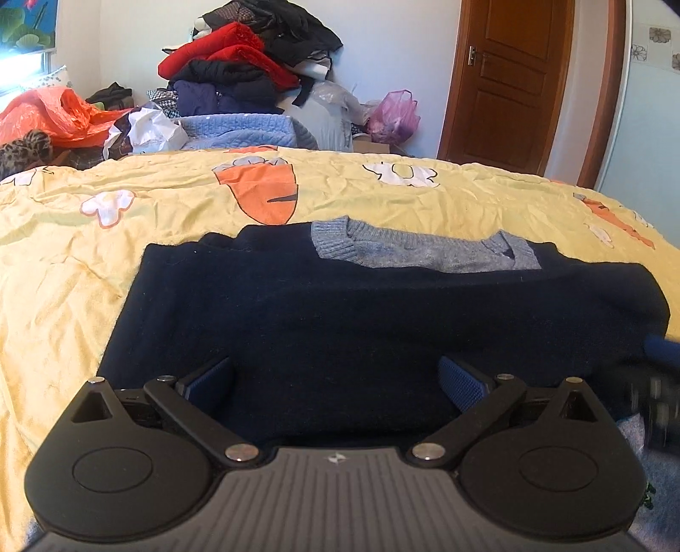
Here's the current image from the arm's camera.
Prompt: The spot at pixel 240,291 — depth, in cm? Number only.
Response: 16.9

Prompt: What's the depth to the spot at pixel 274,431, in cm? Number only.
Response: 10.2

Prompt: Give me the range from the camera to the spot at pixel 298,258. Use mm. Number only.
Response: 208

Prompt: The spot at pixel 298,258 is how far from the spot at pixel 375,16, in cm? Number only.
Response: 209.7

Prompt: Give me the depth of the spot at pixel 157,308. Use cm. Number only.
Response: 15.7

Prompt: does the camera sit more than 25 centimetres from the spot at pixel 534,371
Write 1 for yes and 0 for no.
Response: 0

